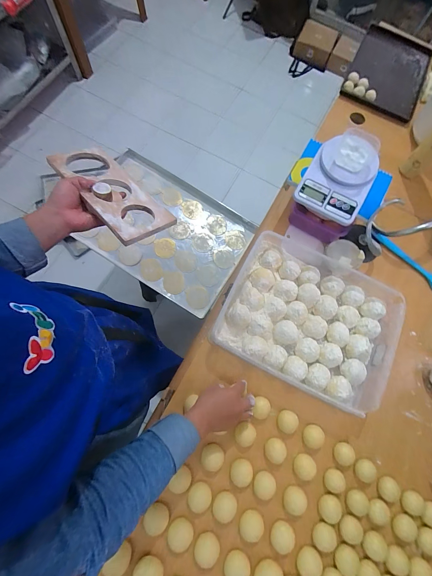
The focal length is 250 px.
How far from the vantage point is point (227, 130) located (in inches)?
73.50

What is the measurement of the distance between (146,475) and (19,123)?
6.006ft

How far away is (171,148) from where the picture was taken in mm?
1754

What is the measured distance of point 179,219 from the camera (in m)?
0.944

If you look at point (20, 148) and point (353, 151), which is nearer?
point (353, 151)

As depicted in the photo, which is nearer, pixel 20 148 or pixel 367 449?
pixel 367 449

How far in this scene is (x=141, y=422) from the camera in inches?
19.21

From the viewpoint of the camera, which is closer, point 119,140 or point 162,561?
point 162,561

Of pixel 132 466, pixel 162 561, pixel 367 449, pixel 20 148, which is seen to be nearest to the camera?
pixel 132 466

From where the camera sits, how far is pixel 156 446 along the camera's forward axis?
0.378 m

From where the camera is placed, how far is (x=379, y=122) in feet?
2.621

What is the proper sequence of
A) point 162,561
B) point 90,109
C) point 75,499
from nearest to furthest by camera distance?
point 75,499 < point 162,561 < point 90,109

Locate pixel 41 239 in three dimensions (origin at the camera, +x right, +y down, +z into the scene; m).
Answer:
(-0.286, -0.080, 0.414)

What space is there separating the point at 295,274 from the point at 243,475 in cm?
43.4

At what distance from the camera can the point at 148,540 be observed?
1.499 feet

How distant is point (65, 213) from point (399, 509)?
83.4 cm

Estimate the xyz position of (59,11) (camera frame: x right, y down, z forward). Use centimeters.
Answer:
(-83.5, -147.4, 134.5)

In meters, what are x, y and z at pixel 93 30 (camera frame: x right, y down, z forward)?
(-0.716, -1.503, 1.474)

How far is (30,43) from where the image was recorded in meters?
1.281

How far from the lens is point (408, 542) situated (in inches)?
19.35

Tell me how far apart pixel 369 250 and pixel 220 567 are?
72.1 centimetres

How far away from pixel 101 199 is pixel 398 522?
2.733ft

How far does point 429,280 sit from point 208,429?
0.651m
